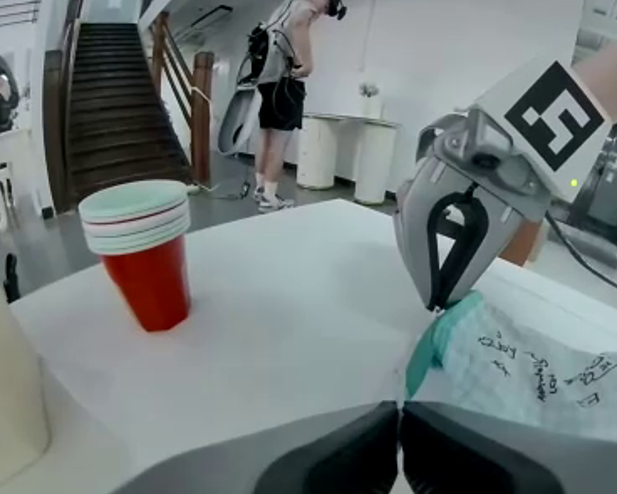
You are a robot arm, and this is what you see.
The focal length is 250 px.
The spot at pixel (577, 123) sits 9 centimetres from the camera.
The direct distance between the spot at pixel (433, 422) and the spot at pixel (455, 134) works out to 16 centimetres.
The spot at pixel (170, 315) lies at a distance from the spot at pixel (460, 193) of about 23 centimetres.
